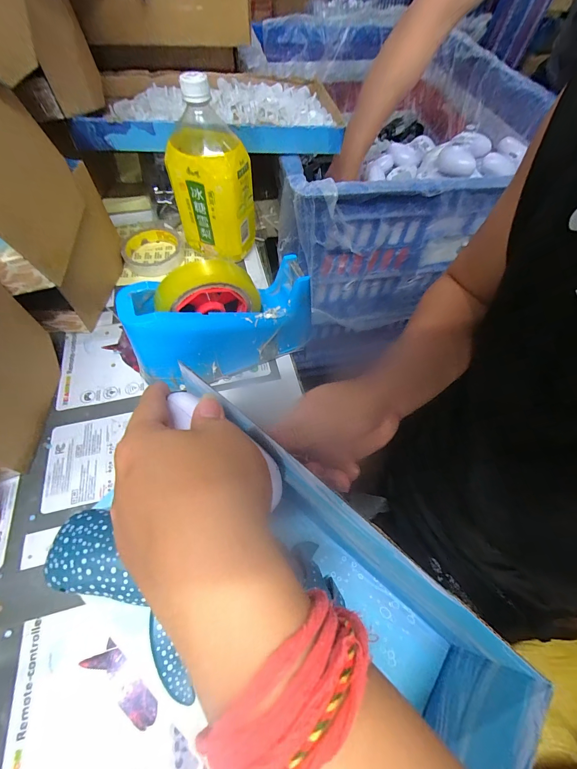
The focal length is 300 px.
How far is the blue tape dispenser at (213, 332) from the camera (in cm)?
33.3
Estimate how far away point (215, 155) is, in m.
0.359
